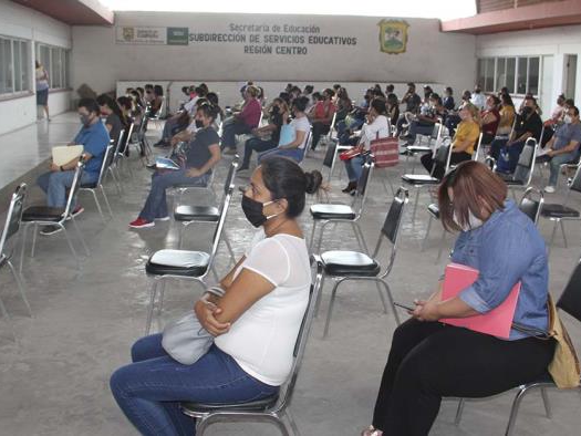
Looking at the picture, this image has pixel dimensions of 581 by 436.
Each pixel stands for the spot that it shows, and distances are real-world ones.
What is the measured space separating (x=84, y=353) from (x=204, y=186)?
11.3 ft

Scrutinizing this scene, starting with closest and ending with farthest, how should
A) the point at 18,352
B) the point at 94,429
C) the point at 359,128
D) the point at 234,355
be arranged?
1. the point at 234,355
2. the point at 94,429
3. the point at 18,352
4. the point at 359,128

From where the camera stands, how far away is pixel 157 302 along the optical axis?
4802mm

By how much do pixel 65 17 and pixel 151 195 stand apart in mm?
14619

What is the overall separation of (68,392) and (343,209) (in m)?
2.68

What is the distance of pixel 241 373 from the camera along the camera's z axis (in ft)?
8.04

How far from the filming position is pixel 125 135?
9873mm

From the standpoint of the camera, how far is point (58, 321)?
4.45 m

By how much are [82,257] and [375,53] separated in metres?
19.2

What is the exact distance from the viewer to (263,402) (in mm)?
2501

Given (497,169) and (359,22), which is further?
(359,22)

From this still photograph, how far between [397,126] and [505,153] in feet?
11.9

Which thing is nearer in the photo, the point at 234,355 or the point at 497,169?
the point at 234,355

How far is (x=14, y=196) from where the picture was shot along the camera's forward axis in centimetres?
421

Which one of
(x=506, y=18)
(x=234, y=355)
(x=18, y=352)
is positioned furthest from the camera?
(x=506, y=18)

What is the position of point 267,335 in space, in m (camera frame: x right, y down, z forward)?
(-0.07, 0.36, 2.45)

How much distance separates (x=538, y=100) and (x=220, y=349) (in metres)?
18.3

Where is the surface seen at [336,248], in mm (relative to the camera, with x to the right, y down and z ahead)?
(379, 248, 6446)

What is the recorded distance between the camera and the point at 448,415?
10.8 feet

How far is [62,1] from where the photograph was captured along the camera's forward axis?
15.6 metres

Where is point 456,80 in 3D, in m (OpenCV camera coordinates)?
(5.12, -4.25, 24.32)

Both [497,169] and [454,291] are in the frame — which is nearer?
[454,291]

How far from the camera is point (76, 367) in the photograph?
3.75 m
